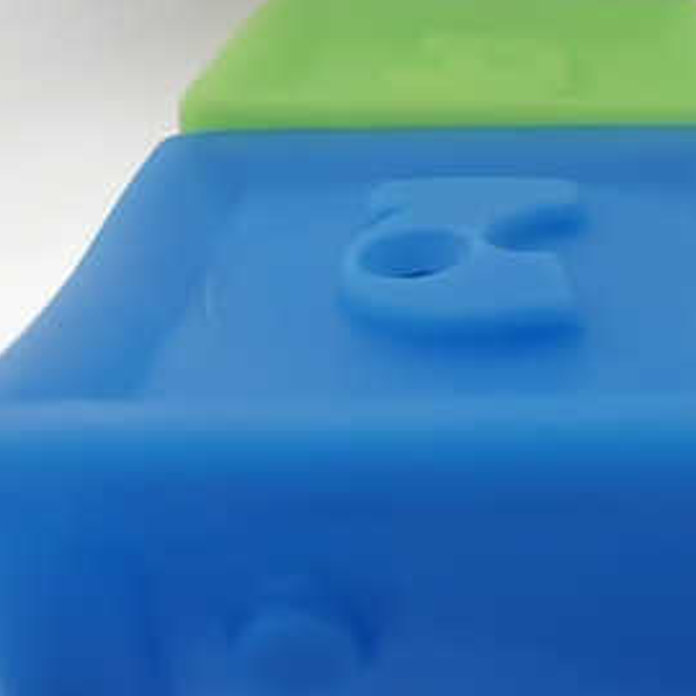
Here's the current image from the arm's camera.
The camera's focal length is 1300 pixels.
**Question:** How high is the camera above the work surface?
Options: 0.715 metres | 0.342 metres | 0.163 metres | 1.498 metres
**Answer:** 0.163 metres

